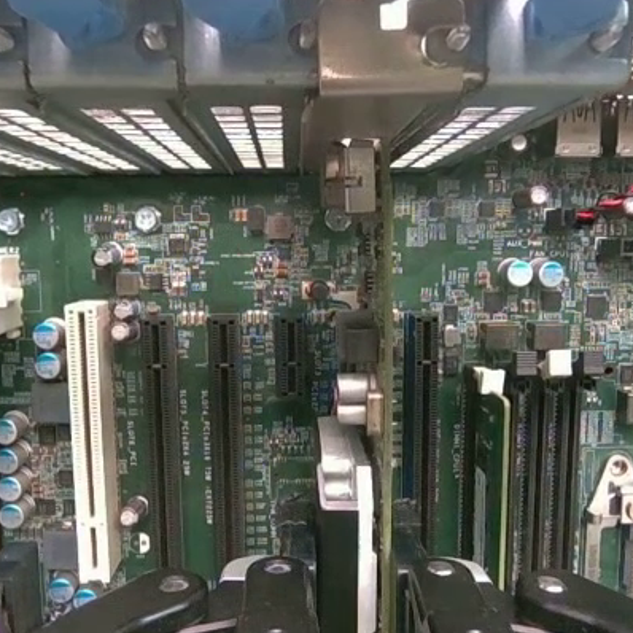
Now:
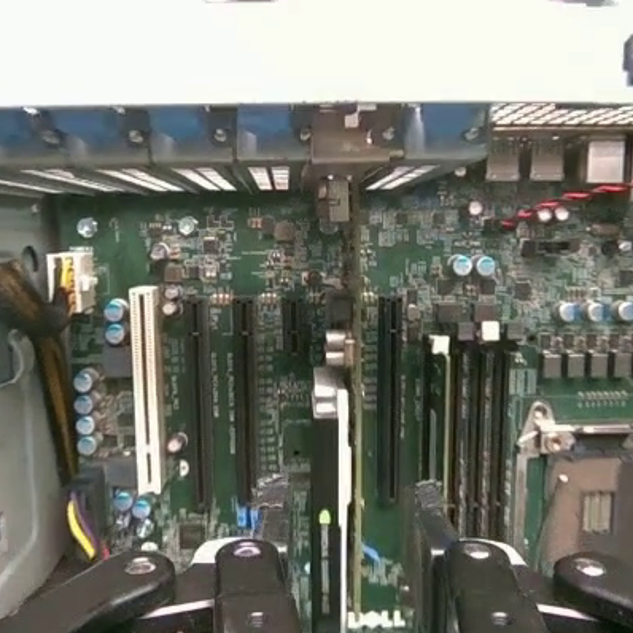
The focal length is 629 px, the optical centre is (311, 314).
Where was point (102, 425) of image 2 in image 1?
[34, 486]
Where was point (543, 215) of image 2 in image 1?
[631, 204]
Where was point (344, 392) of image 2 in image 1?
[366, 468]
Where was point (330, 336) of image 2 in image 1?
[344, 379]
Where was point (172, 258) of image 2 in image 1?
[126, 262]
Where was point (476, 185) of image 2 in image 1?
[536, 165]
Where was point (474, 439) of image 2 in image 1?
[533, 504]
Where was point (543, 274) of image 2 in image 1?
[624, 284]
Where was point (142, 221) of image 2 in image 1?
[86, 213]
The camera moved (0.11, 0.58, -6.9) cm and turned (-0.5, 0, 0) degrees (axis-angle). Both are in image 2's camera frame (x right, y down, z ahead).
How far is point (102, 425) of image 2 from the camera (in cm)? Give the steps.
In image 1: (34, 486)
Lens distortion: small
Corrected for the turn = (34, 486) rotated by (0.5, 0, 0) degrees = (35, 480)
Shift in x = 35 − 102 = -67 px
Pixels from centre = 35 − 311 = -276 px
Depth = (focal length × move right − pixels from centre × move ahead) ÷ shift = (629 × 0.11 − (-276) × (-6.9)) ÷ (-67) = (69.19 − 1904.4) ÷ (-67) = -1835.21 ÷ (-67) = 27.4 cm
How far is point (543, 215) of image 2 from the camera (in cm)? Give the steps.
In image 1: (631, 204)
Lens distortion: small
Corrected for the turn = (631, 204) rotated by (0.5, 0, 0) degrees = (632, 198)
Shift in x = 632 − 543 = 89 px
Pixels from centre = 632 − 311 = 321 px
Depth = (focal length × move right − pixels from centre × move ahead) ÷ shift = (629 × 0.11 − 321 × (-6.9)) ÷ 89 = (69.19 − (-2214.9)) ÷ 89 = 2284.09 ÷ 89 = 25.7 cm
